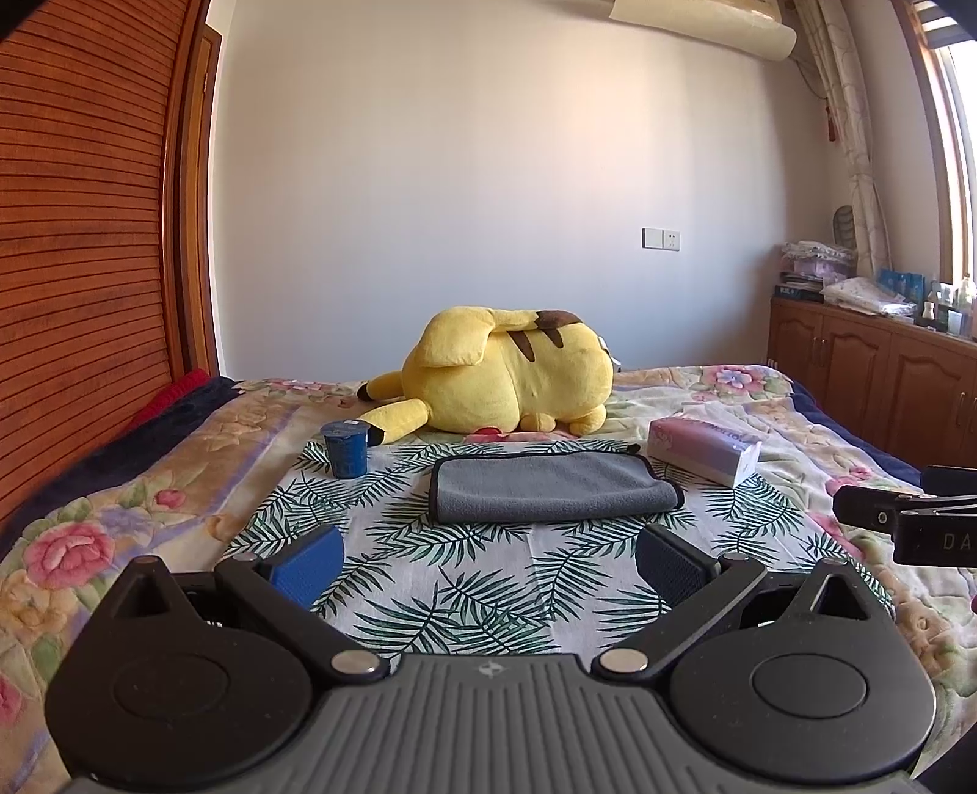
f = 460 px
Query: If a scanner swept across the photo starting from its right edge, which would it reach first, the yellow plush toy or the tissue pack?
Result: the tissue pack
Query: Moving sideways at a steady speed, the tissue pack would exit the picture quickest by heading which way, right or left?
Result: right
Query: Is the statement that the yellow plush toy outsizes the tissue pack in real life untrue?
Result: no
